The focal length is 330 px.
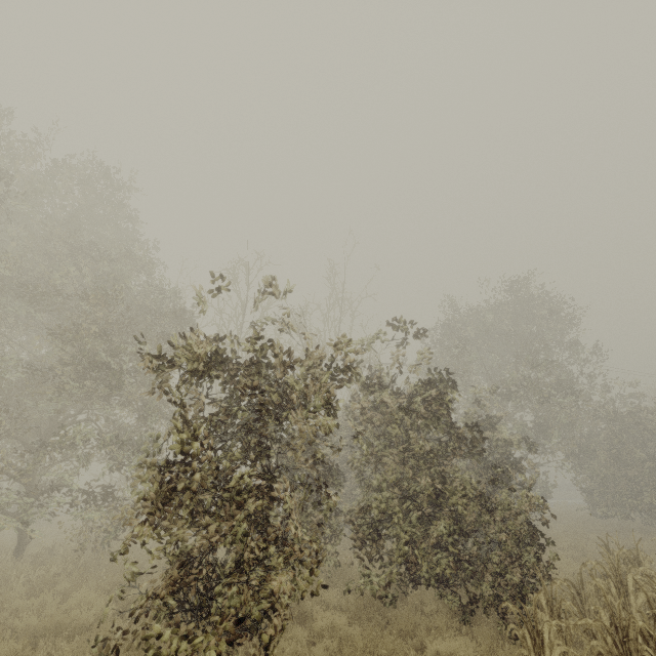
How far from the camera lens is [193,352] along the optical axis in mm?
4109

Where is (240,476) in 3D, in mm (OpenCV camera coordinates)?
(-1141, 1928, 4270)

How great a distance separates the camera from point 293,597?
4.86 m

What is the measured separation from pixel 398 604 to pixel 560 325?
52.3 ft

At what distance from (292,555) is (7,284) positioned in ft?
40.2

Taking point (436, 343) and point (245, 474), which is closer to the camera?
point (245, 474)

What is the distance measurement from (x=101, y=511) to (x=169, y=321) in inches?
273

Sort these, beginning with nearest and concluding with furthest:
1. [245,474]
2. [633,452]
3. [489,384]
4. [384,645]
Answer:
[245,474] < [384,645] < [633,452] < [489,384]

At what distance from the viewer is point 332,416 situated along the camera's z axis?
5242 millimetres

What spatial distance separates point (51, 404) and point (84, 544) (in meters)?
5.18

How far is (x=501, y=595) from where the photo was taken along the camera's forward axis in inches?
244

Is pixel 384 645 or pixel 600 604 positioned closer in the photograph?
pixel 384 645

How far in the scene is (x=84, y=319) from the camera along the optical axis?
416 inches

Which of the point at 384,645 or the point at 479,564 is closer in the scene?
the point at 384,645

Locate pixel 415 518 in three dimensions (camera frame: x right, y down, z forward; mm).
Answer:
(1762, 3822, 6594)

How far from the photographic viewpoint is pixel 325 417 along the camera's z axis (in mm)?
4676

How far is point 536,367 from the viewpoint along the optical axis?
1514cm

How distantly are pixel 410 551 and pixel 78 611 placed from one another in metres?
6.89

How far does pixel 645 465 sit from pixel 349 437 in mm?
14115

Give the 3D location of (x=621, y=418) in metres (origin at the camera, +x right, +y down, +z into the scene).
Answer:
(15.58, 4.81, 17.41)

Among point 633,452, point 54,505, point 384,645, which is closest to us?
point 384,645

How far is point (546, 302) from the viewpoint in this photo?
62.3ft

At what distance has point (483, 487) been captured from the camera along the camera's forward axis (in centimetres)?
705
